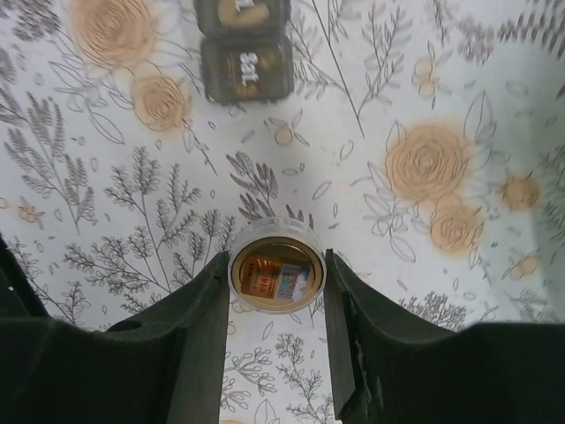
**Say whether the point at 318,104 is located less than 9 cm from the camera that shot this. Yes or no?**
no

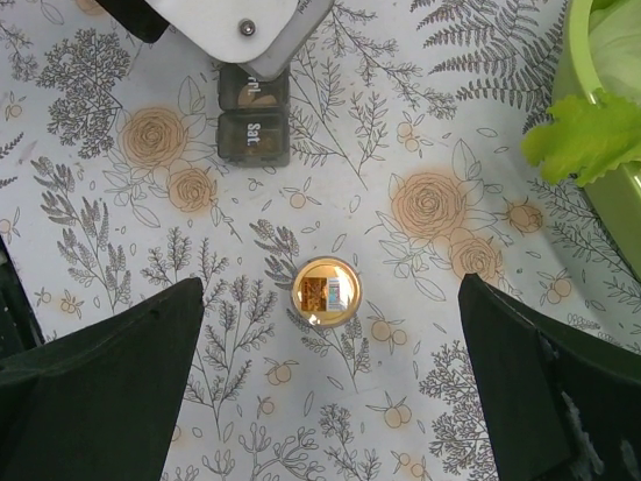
**Say whether the point at 435,356 is located less than 53 cm from the camera that shot this. Yes or no?**
yes

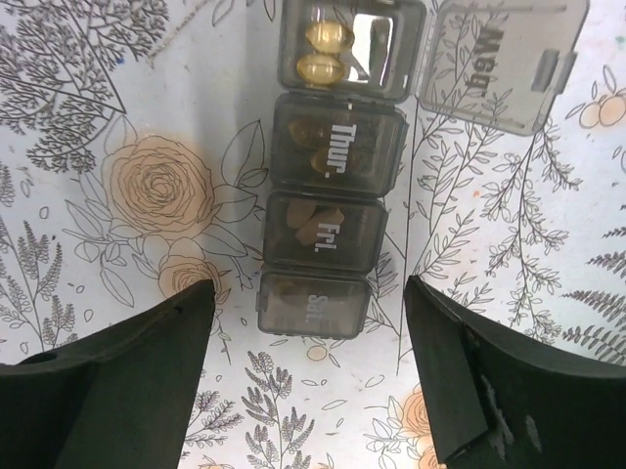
**Say whether the point at 129,251 is located less than 10 cm from the camera that shot this. Yes or no?**
no

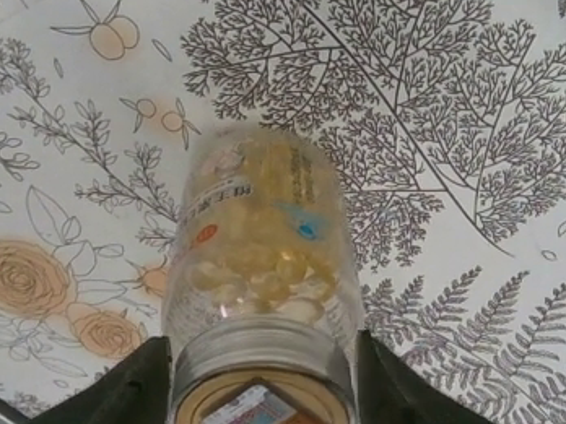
**Say whether the point at 558,275 is located less than 19 cm from the camera that shot this. Yes or no?**
no

